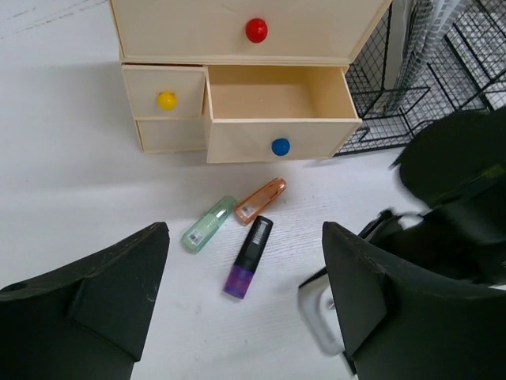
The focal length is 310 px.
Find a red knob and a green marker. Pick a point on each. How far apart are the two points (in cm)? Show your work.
Red knob: at (257, 29), depth ≈ 25.6 cm
Green marker: at (199, 233), depth ≈ 37.2 cm
Gap across the image ≈ 19.7 cm
Depth gap = 37.2 - 25.6 = 11.6 cm
Total distance = sqrt(gap across the image^2 + depth gap^2) = sqrt(19.7^2 + 11.6^2) = 22.9 cm
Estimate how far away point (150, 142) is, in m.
0.390
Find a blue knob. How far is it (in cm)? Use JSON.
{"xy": [280, 146], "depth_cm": 31.2}
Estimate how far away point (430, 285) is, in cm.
7.0
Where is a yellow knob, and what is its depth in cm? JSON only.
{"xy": [168, 99], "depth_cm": 30.7}
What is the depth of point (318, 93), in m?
0.376
